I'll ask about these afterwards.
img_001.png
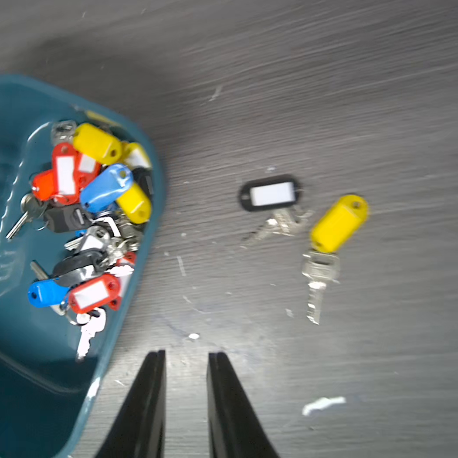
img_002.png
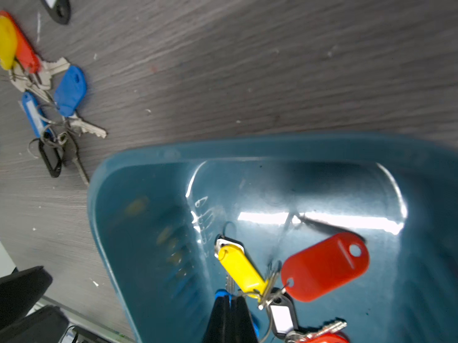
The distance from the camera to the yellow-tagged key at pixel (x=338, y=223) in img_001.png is 22.3 centimeters.
